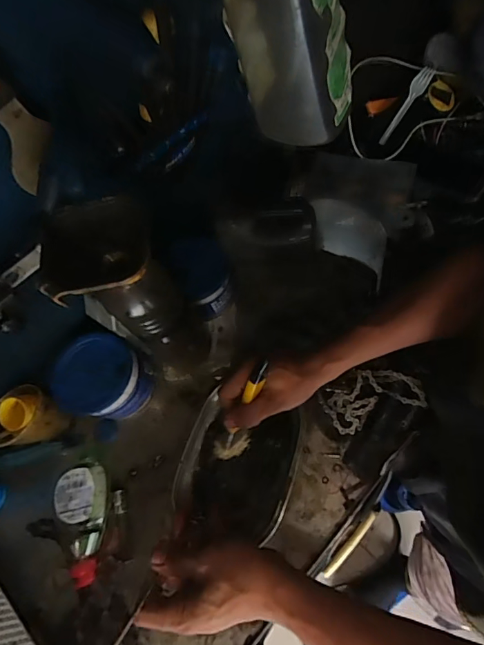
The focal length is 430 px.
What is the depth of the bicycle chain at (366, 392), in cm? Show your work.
Opposite edges: (324, 414), (417, 378)
True size ≈ 13.8 cm
Size in the image = √((417 − 324)² + (414 − 378)²) = 100 px
Depth = focal length × true size / size in the image = 430 × 13.8 / 100 = 59.3 cm
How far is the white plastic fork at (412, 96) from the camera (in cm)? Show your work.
Opposite edges: (431, 68), (379, 145)
True size ≈ 15.5 cm
Size in the image = √((431 − 379)² + (145 − 68)²) = 93 px
Depth = focal length × true size / size in the image = 430 × 15.5 / 93 = 71.7 cm
